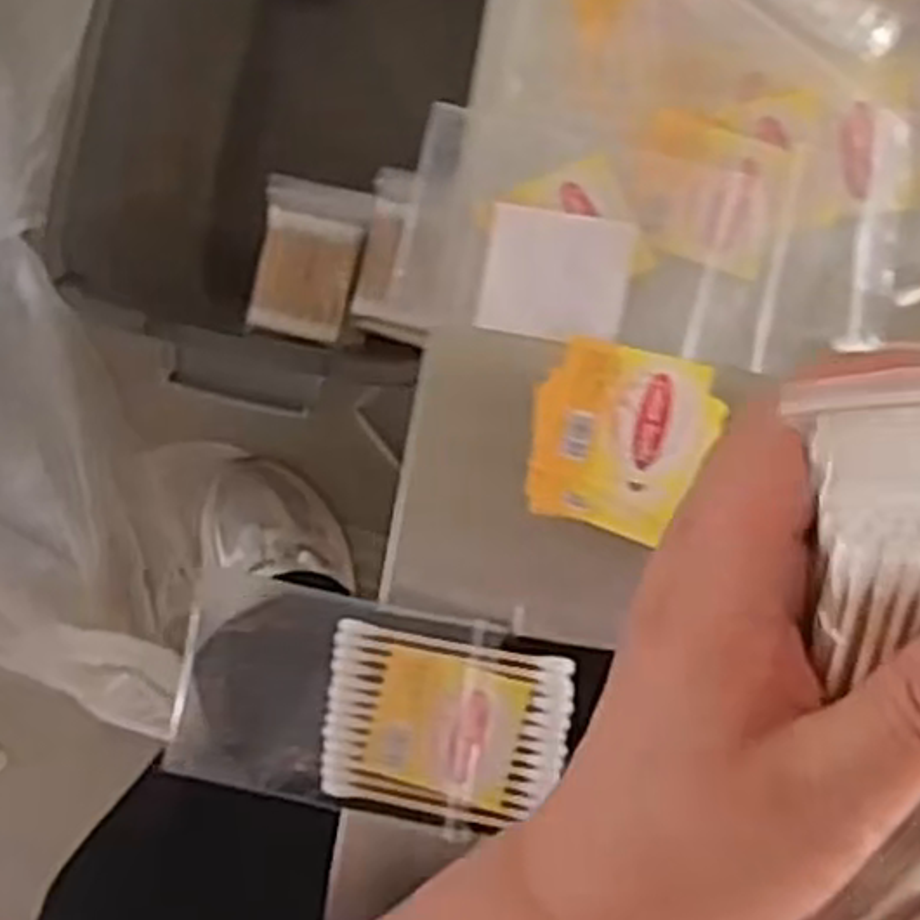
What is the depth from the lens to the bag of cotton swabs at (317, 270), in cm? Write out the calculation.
Edge pixels: (323, 184), (291, 338)
True span across the line of sight: about 9.7 cm
Span in pixels = sqrt((323 - 291)^2 + (338 - 184)^2) = 157 px
Focal length: about 1180 px
Distance from the camera = focal length * true span / span in pixels = 1180 * 9.7 / 157 = 72.9 cm
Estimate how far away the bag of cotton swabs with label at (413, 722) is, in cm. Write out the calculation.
Edge pixels: (185, 656), (577, 745)
True span across the line of sight: about 12.4 cm
Span in pixels = sqrt((577 - 185)^2 + (745 - 656)^2) = 402 px
Distance from the camera = focal length * true span / span in pixels = 1180 * 12.4 / 402 = 36.4 cm
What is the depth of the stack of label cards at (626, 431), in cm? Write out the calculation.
Edge pixels: (649, 352), (594, 529)
True span across the line of sight: about 5.6 cm
Span in pixels = sqrt((649 - 594)^2 + (529 - 352)^2) = 185 px
Distance from the camera = focal length * true span / span in pixels = 1180 * 5.6 / 185 = 35.7 cm
